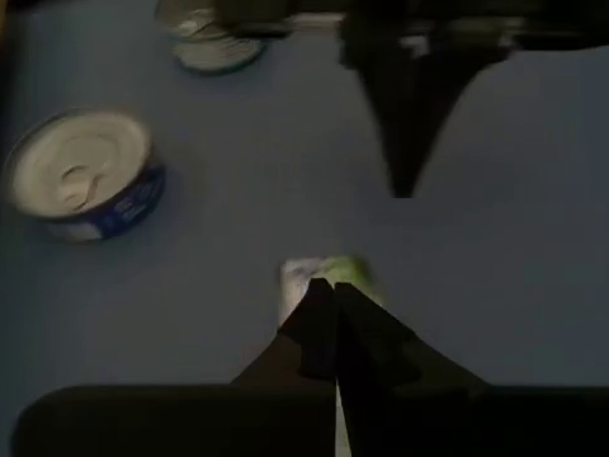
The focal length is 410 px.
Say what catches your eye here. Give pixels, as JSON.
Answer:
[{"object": "tin", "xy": [324, 269]}]

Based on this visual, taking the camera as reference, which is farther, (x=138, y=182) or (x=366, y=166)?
(x=366, y=166)

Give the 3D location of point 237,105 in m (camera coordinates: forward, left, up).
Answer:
(0.301, 0.049, 0.089)

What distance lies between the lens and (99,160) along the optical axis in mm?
240

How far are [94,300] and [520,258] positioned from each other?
0.240m

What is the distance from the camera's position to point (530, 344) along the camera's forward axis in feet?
0.675

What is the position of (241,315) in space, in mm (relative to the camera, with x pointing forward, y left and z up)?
(220, 34, -47)

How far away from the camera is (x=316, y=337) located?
0.073 meters

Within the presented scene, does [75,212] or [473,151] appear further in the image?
[473,151]

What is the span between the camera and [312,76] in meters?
0.313

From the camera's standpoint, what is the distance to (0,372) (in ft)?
0.688

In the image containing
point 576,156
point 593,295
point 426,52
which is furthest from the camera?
point 576,156

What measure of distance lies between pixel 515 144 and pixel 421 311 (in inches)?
5.42

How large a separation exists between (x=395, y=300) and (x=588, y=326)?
0.098 m

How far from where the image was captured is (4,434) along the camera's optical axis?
0.194 meters

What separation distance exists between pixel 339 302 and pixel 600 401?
0.190 feet

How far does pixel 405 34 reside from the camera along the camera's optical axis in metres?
0.174

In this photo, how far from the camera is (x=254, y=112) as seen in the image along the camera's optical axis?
297mm
